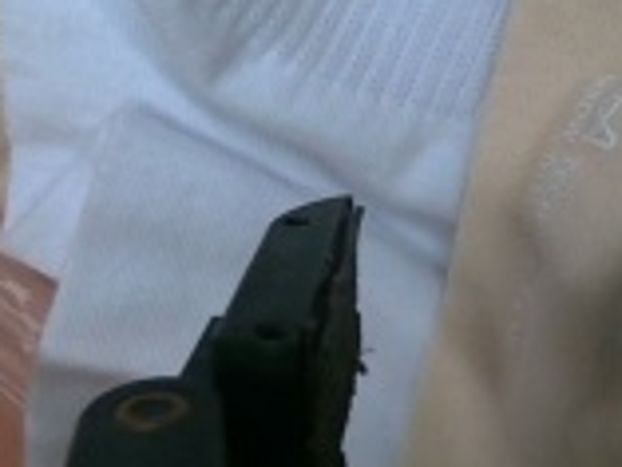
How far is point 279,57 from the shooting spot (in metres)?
0.120

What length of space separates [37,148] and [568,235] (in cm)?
8.1

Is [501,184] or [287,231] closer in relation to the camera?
[287,231]

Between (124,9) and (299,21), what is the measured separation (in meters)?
0.024

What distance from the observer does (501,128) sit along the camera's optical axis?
0.122m

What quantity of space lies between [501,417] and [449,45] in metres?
0.054

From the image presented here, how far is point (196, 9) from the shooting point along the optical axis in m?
0.114

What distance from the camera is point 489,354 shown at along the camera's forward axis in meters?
0.120

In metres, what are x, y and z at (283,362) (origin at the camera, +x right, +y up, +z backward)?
(-0.002, -0.011, -0.074)

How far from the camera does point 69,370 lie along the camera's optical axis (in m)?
0.140

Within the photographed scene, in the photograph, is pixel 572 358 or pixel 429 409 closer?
pixel 572 358

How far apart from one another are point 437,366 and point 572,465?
0.087ft

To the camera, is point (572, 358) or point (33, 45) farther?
point (33, 45)

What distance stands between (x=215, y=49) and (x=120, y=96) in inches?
0.74

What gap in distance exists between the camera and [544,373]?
0.357ft

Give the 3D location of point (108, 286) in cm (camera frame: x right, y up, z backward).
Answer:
(-3.0, -0.8, -13.5)

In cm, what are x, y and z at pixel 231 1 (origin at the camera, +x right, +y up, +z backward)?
(-1.0, 3.1, -11.6)

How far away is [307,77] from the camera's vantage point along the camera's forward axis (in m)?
0.122

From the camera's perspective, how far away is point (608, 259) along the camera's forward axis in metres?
0.095

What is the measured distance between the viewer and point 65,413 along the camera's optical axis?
0.460ft
